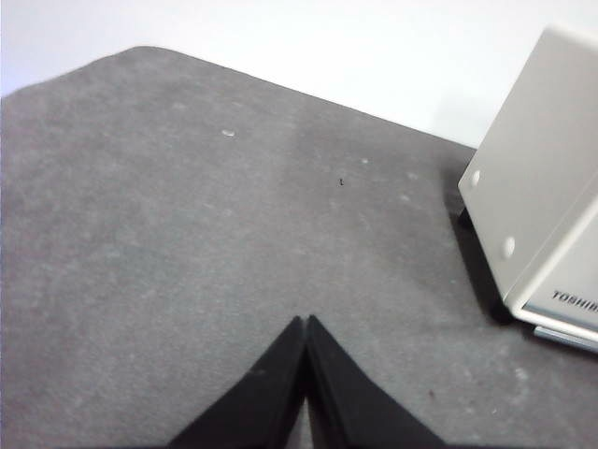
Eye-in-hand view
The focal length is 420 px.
**Not the pixel distance, the real one: how far is the spot at pixel (260, 201) from the oven located at (547, 179)? Use cm.**
23.5

**how far is it the spot at pixel (500, 203) to the spot at pixel (11, 254)
Use cm.**
37.0

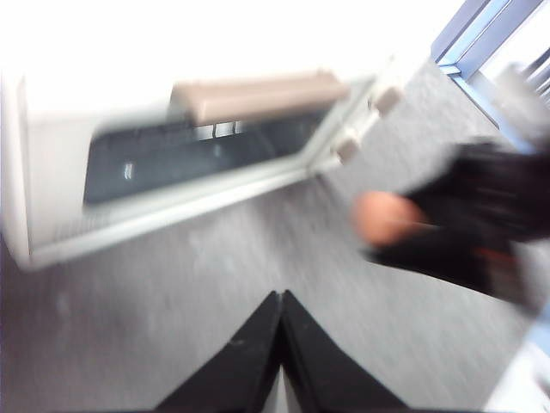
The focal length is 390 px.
**Not the pixel distance, the real one: how far is the oven located at (51, 172) from the spot at pixel (313, 48)? Use cm.**
18.4

**how far is it the spot at pixel (296, 259) to the spot at pixel (15, 99)
Use cm.**
31.0

